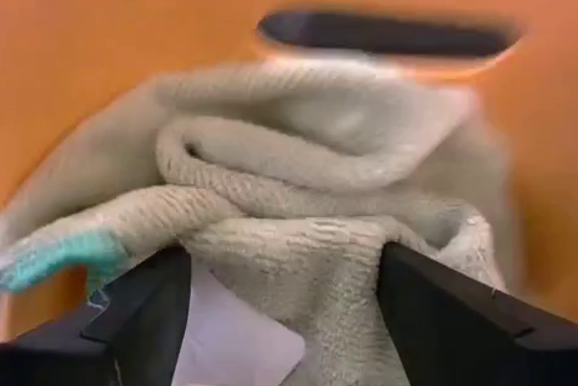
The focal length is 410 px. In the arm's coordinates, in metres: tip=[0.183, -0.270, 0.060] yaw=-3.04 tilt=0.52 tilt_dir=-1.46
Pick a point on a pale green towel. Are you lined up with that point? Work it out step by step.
Pale green towel: at (318, 183)
Where the gripper would land: (293, 263)
Error right in the image ~ 0.006 m
Error up in the image ~ 0.020 m
Image right, in the arm's axes = (cos(yaw), sin(yaw)) = (cos(-3.04), sin(-3.04)) = (-0.995, -0.101)
Image up, in the arm's axes = (-sin(yaw), cos(yaw)) = (0.101, -0.995)
Move = error right * image right + error up * image up = 0.006 * (-0.995, -0.101) + 0.020 * (0.101, -0.995) = (-0.004, -0.021) m
Target = tip + move = (0.183, -0.270) + (-0.004, -0.021) = (0.179, -0.291) m
Distance to move = sqrt((-0.004)**2 + (-0.021)**2) = 0.021 m
Lined up (within 0.02 m)? 0.021 >= 0.02, so no
